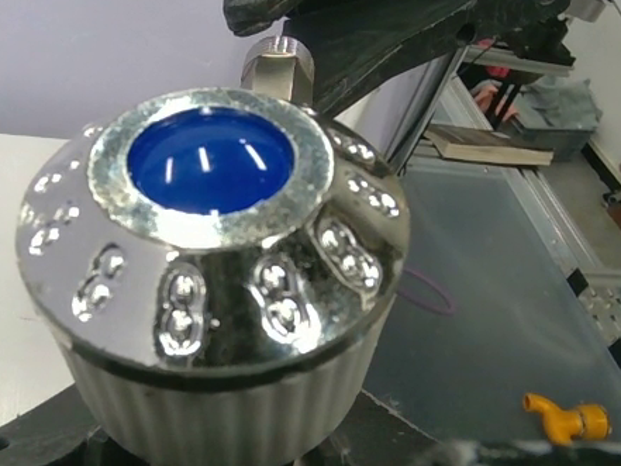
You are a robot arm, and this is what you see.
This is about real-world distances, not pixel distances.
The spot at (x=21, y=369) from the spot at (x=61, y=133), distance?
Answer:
41.1 cm
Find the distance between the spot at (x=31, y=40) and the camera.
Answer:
75.0 cm
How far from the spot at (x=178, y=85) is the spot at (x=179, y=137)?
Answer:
81.6 cm
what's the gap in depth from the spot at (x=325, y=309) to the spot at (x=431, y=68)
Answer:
80.6 cm
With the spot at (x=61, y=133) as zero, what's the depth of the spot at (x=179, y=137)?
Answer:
-78.1 cm
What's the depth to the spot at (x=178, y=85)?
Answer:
84.5 cm
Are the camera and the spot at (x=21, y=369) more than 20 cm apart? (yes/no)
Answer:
yes
